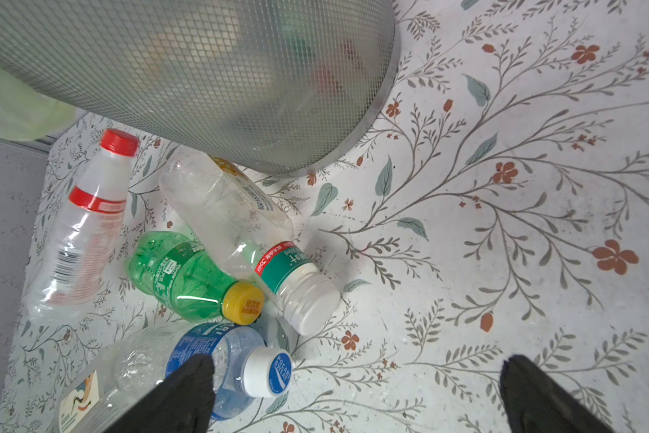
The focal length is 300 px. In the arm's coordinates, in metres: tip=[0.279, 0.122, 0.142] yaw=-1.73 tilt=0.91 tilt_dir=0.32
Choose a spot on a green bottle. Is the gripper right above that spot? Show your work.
Green bottle: at (172, 270)
Spot straight below the gripper: (455, 335)
Gap right in the image: about -0.221 m
Gap up in the image: about 0.046 m
Image right, in the arm's axes = (cos(yaw), sin(yaw)) = (cos(-1.73), sin(-1.73)) = (-0.159, -0.987)
Image up, in the arm's axes = (-sin(yaw), cos(yaw)) = (0.987, -0.159)
Move = gap right * image right + gap up * image up = -0.221 * (-0.159, -0.987) + 0.046 * (0.987, -0.159) = (0.081, 0.211) m
Goal = tip + move = (0.279, 0.122) + (0.081, 0.211) = (0.360, 0.333) m
Distance to move = sqrt(0.081^2 + 0.211^2) = 0.226 m
Lined up (within 0.02 m)? 0.226 >= 0.02, so no
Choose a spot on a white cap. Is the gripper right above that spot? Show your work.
White cap: at (268, 362)
Spot straight below the gripper: (455, 335)
Gap right in the image: about -0.122 m
Gap up in the image: about -0.018 m
Image right, in the arm's axes = (cos(yaw), sin(yaw)) = (cos(-1.73), sin(-1.73)) = (-0.159, -0.987)
Image up, in the arm's axes = (-sin(yaw), cos(yaw)) = (0.987, -0.159)
Move = gap right * image right + gap up * image up = -0.122 * (-0.159, -0.987) + (-0.018) * (0.987, -0.159) = (0.002, 0.123) m
Goal = tip + move = (0.279, 0.122) + (0.002, 0.123) = (0.281, 0.245) m
Distance to move = sqrt(0.002^2 + 0.123^2) = 0.123 m
Lined up (within 0.02 m)? 0.123 >= 0.02, so no
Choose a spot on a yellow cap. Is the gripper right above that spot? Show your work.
Yellow cap: at (244, 298)
Spot straight below the gripper: (455, 335)
Gap right in the image: about -0.156 m
Gap up in the image: about 0.024 m
Image right, in the arm's axes = (cos(yaw), sin(yaw)) = (cos(-1.73), sin(-1.73)) = (-0.159, -0.987)
Image up, in the arm's axes = (-sin(yaw), cos(yaw)) = (0.987, -0.159)
Move = gap right * image right + gap up * image up = -0.156 * (-0.159, -0.987) + 0.024 * (0.987, -0.159) = (0.048, 0.150) m
Goal = tip + move = (0.279, 0.122) + (0.048, 0.150) = (0.327, 0.272) m
Distance to move = sqrt(0.048^2 + 0.150^2) = 0.157 m
Lined up (within 0.02 m)? 0.157 >= 0.02, so no
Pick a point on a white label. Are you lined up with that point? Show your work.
White label: at (82, 397)
Spot straight below the gripper: (455, 335)
Gap right in the image: about -0.330 m
Gap up in the image: about -0.058 m
Image right, in the arm's axes = (cos(yaw), sin(yaw)) = (cos(-1.73), sin(-1.73)) = (-0.159, -0.987)
Image up, in the arm's axes = (-sin(yaw), cos(yaw)) = (0.987, -0.159)
Move = gap right * image right + gap up * image up = -0.330 * (-0.159, -0.987) + (-0.058) * (0.987, -0.159) = (-0.005, 0.335) m
Goal = tip + move = (0.279, 0.122) + (-0.005, 0.335) = (0.274, 0.457) m
Distance to move = sqrt((-0.005)^2 + 0.335^2) = 0.335 m
Lined up (within 0.02 m)? 0.335 >= 0.02, so no
